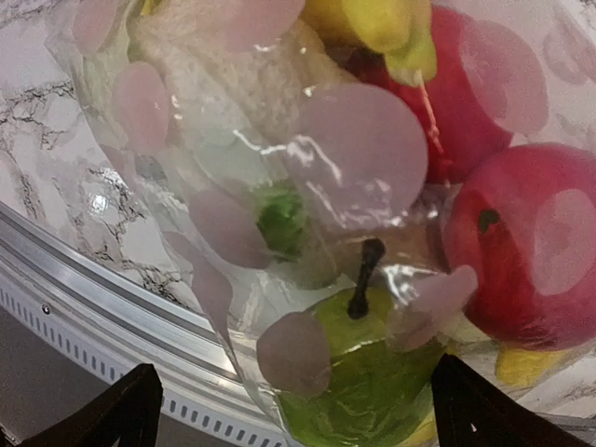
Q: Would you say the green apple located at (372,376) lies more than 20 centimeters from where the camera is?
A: No.
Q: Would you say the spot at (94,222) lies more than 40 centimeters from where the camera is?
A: No.
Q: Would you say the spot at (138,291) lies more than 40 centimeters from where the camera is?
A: No.
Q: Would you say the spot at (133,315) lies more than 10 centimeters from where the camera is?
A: Yes.
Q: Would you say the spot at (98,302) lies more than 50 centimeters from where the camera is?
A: No.
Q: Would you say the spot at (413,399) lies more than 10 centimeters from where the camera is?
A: No.
